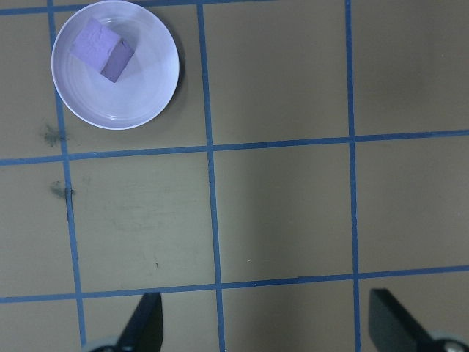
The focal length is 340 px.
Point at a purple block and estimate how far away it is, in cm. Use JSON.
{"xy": [98, 45], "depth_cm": 49.2}
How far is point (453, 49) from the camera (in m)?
0.569
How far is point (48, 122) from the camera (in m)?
0.558
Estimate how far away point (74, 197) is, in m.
0.569
